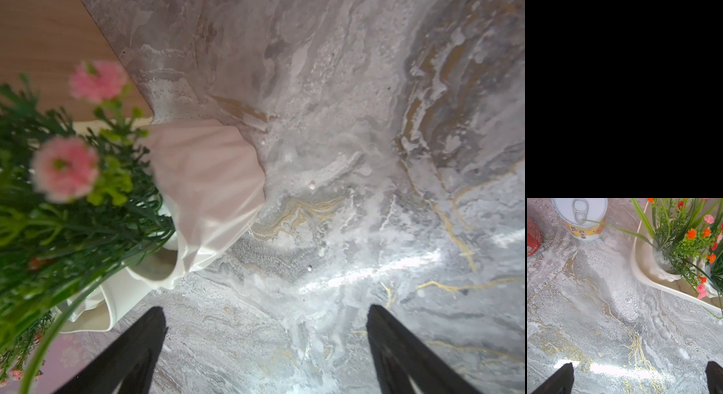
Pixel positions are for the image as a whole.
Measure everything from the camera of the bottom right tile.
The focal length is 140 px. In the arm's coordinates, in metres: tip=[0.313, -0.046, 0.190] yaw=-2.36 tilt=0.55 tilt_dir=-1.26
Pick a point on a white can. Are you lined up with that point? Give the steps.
White can: at (582, 207)
Going straight down, the gripper lands at: (615, 320)
Gap right in the picture ~ -0.053 m
Gap up in the picture ~ 0.165 m
Picture right, in the arm's axes = (cos(yaw), sin(yaw)) = (cos(-2.36), sin(-2.36)) = (-0.710, -0.704)
Picture up, in the arm's axes = (-sin(yaw), cos(yaw)) = (0.704, -0.710)
Move = gap right * picture right + gap up * picture up = -0.053 * (-0.710, -0.704) + 0.165 * (0.704, -0.710) = (0.154, -0.080) m
Target = tip + move = (0.313, -0.046) + (0.154, -0.080) = (0.467, -0.126) m
Length of the move = sqrt(0.154**2 + (-0.080)**2) = 0.174 m
Lined up (within 0.02 m)? 0.174 >= 0.02, so no
